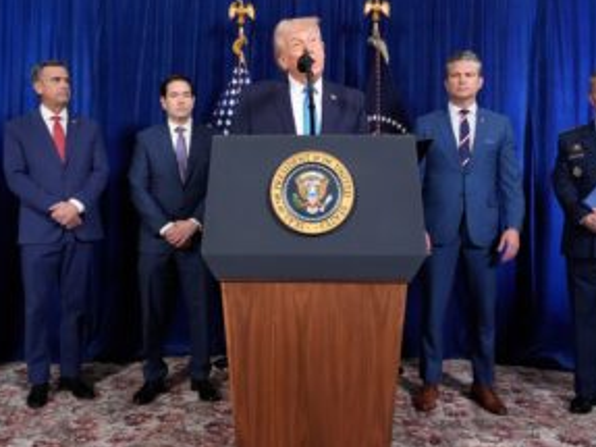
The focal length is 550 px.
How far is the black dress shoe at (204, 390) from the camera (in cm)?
304.2
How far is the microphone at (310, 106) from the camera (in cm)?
212.5
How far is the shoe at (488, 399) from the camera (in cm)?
283.7
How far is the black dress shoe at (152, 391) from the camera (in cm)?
300.2
